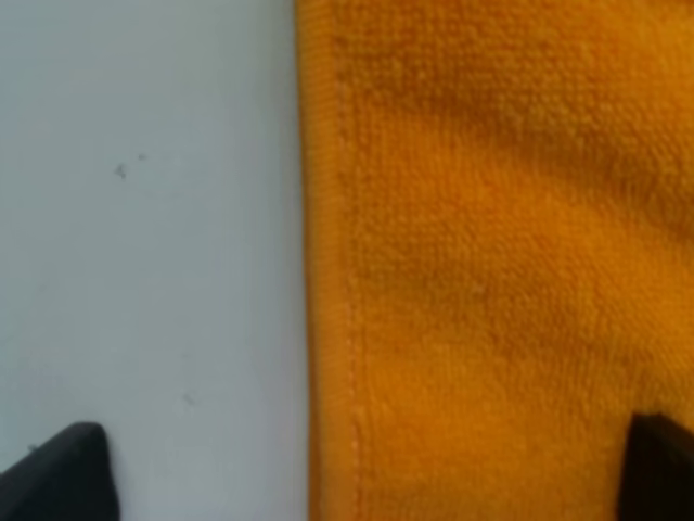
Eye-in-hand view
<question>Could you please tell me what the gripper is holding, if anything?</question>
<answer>The gripper doesn't appear to be holding anything.</answer>
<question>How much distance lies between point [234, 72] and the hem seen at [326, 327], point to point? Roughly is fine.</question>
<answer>approx. 4cm</answer>
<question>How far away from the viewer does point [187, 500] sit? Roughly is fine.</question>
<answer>approx. 13cm</answer>
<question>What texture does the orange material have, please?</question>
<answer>Fuzzy, looped terry texture</answer>
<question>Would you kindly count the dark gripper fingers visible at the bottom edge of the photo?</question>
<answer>There are two dark gripper fingers visible.</answer>
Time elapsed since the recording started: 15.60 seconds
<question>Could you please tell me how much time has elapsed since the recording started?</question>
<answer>15.60 seconds have elapsed since the recording started.</answer>
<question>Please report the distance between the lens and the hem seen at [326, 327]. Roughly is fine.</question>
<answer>approx. 11cm</answer>
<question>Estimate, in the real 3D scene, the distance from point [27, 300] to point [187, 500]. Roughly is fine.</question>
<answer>approx. 5cm</answer>
